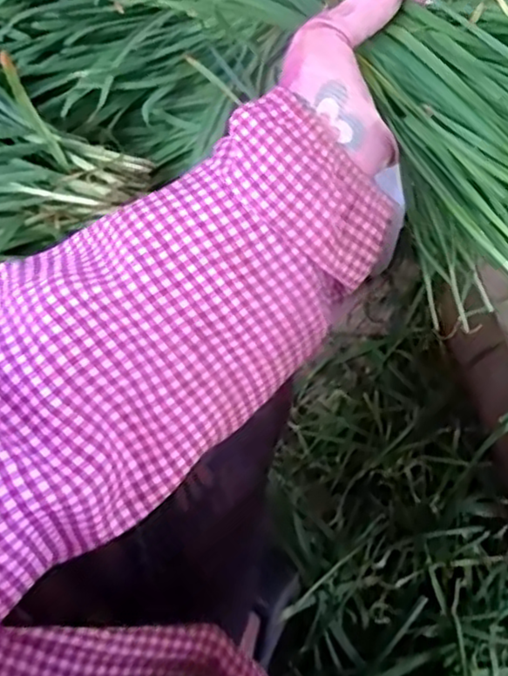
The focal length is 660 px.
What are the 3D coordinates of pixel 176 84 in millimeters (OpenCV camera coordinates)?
(-63, -217, 556)

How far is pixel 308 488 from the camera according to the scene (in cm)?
70.4

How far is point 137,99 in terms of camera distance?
54.8cm

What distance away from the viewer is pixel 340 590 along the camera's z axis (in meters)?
0.659

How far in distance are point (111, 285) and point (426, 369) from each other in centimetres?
49.3

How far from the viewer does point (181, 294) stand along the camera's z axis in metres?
0.362

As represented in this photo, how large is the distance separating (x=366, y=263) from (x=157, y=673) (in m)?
0.246

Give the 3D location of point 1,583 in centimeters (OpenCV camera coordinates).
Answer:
(-10.1, 9.8, 32.9)

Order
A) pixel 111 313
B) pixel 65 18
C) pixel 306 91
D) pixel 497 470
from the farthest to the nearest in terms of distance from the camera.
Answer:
pixel 497 470, pixel 65 18, pixel 111 313, pixel 306 91

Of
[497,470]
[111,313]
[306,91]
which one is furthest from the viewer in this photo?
[497,470]

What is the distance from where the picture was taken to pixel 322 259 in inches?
12.81

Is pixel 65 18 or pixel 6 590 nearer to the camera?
pixel 6 590

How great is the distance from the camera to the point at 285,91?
1.051 feet

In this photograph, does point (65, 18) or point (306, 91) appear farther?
point (65, 18)

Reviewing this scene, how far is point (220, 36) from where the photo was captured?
0.556 meters

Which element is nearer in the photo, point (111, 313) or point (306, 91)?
point (306, 91)

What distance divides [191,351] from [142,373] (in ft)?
0.089

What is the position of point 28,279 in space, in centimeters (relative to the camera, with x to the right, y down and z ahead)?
(-10.5, -3.3, 34.9)

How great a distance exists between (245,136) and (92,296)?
0.112 meters

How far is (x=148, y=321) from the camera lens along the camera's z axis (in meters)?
0.363

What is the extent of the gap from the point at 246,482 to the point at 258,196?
183 mm

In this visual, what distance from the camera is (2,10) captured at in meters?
0.563

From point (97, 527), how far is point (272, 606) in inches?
13.47
